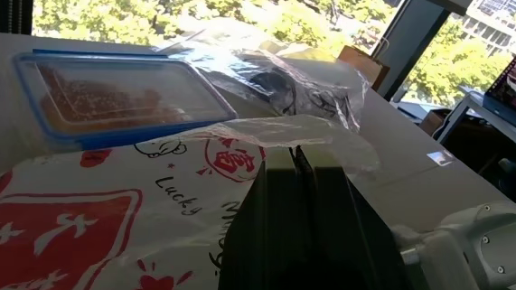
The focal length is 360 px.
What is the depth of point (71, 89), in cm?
34.3
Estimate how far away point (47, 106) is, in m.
0.309
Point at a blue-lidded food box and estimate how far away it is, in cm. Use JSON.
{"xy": [92, 101], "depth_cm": 34.1}
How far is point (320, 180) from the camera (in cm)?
7.6
